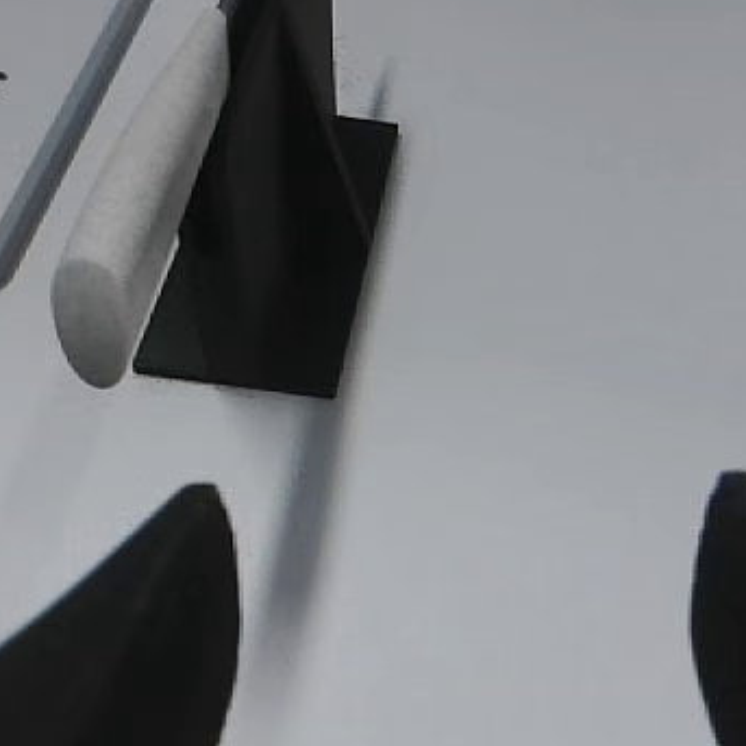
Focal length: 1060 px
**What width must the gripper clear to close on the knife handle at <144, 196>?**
It's about 2.4 centimeters across.

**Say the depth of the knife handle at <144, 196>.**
I'd estimate 26.9 centimeters.

